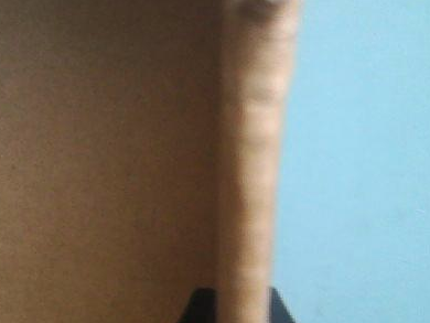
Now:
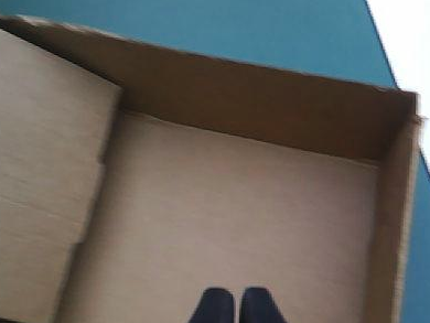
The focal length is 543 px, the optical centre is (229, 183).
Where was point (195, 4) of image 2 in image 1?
out of view
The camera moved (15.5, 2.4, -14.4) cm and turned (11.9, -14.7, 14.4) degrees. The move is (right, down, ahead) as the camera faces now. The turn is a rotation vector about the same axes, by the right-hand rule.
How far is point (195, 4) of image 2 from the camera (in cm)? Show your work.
Same point in image 1: out of view, so can't triangulate
Depth by eye ≈ 47.2 cm
